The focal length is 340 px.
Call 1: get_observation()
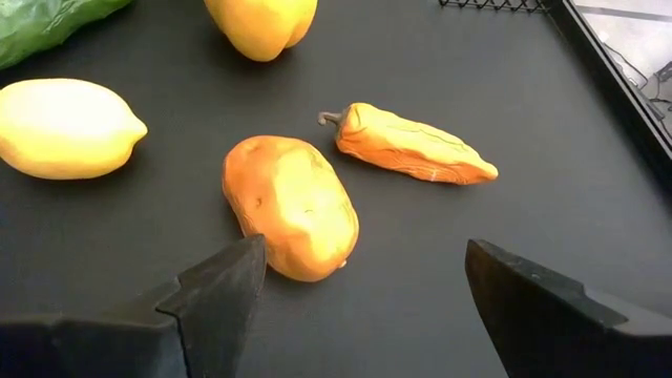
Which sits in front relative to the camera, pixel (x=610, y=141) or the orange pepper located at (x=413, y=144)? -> orange pepper located at (x=413, y=144)
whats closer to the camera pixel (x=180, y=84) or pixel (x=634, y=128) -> pixel (x=180, y=84)
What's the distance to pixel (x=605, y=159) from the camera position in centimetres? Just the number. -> 33.1
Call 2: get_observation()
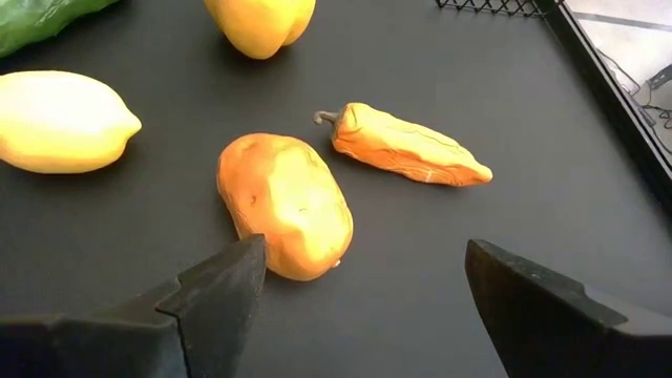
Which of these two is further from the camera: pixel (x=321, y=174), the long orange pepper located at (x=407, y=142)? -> long orange pepper located at (x=407, y=142)
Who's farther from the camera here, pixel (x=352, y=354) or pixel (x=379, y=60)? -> pixel (x=379, y=60)
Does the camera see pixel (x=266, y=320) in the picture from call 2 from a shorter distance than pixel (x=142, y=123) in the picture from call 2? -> yes
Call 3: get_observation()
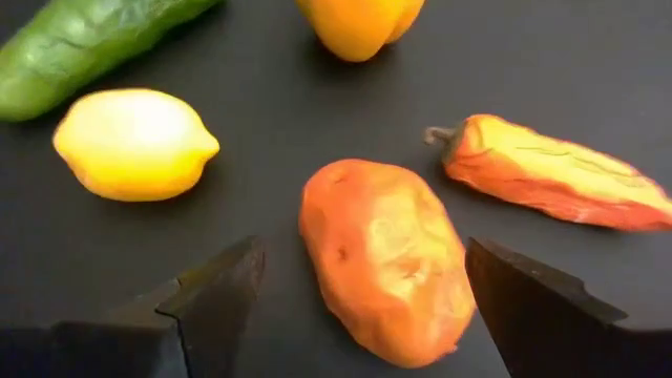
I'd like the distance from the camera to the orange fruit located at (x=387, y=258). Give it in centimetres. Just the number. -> 12.1
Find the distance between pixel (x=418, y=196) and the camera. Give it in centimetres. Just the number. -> 13.6
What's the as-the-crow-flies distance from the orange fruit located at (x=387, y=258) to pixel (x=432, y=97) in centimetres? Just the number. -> 14.0
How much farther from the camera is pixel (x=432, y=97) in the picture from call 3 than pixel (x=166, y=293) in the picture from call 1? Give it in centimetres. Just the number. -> 15.7
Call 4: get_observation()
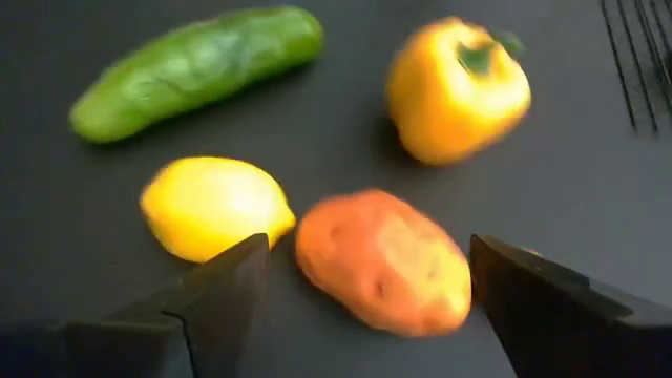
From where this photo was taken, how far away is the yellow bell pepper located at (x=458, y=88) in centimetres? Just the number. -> 17.5
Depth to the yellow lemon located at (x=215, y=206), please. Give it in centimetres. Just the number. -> 15.0
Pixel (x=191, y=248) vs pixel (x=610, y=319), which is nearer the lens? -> pixel (x=610, y=319)
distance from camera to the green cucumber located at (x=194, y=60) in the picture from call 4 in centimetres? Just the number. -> 18.7
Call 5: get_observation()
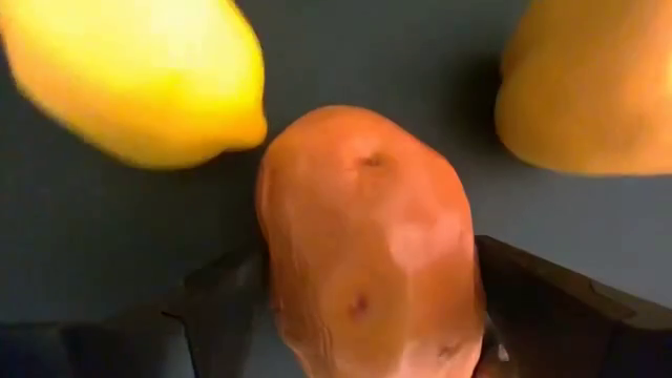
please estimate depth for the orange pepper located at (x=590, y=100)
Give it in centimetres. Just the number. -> 9.5
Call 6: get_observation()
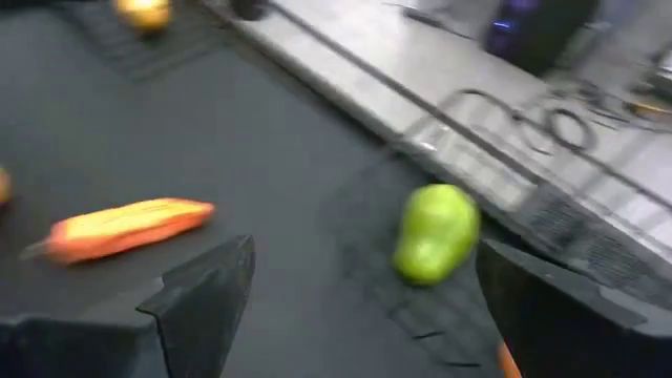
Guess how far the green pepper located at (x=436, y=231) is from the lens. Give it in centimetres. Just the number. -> 31.9
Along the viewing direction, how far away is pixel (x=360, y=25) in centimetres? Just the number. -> 217.3
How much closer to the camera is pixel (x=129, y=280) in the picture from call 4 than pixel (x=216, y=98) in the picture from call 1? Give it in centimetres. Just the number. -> 8.0
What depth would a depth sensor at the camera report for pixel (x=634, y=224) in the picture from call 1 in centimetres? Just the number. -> 30.1
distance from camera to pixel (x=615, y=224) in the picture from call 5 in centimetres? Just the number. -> 16.7
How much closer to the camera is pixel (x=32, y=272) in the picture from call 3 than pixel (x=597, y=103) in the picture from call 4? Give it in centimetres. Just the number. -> 15.3
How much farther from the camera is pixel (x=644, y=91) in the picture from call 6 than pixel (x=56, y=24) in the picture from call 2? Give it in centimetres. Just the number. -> 195.0
